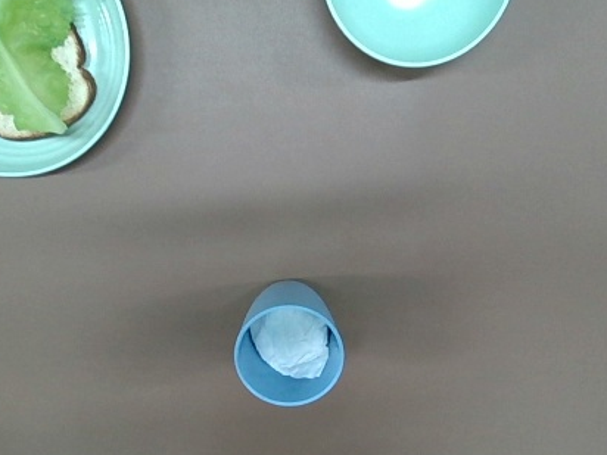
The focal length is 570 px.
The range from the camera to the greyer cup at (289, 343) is 45.3 cm.
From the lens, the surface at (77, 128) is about 46.1 cm away.
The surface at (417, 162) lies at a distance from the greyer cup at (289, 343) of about 18.4 cm.
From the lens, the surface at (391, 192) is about 48.9 cm away.
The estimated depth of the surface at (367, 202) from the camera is 49.0 cm.
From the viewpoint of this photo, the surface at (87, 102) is 45.1 cm away.
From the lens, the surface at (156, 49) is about 45.8 cm away.
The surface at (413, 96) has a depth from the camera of 47.3 cm.
